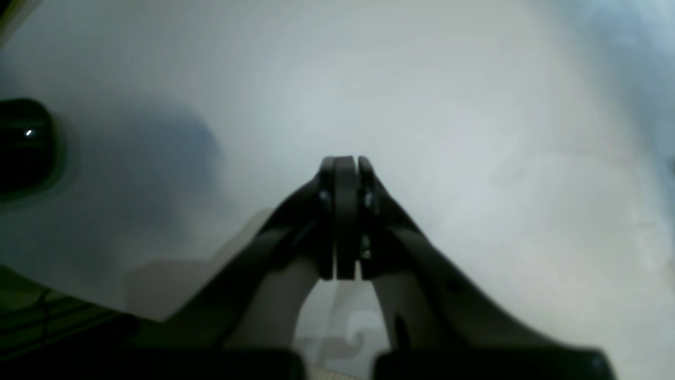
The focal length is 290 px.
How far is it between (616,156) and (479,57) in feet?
0.39

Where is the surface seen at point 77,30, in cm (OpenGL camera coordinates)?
(-22.5, 13.7, -23.7)

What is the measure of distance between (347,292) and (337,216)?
120 millimetres

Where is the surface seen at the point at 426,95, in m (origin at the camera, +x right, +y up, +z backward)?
(0.061, 0.071, -0.210)

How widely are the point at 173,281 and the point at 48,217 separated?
117 mm

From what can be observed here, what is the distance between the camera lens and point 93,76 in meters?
0.23

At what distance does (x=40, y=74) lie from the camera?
0.23 meters

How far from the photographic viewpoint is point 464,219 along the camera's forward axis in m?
0.20

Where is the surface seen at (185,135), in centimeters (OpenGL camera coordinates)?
(-12.0, 4.4, -21.9)

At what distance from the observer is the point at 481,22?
0.21 m

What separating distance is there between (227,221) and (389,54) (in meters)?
0.17

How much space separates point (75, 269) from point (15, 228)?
0.07 metres

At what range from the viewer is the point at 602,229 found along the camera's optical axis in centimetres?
19.2

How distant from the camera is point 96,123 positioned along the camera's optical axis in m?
0.23

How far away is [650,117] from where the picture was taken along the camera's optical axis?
0.20 metres

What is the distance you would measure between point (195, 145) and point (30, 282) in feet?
0.54

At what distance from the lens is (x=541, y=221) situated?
7.69 inches

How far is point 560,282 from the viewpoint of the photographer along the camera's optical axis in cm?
19.0
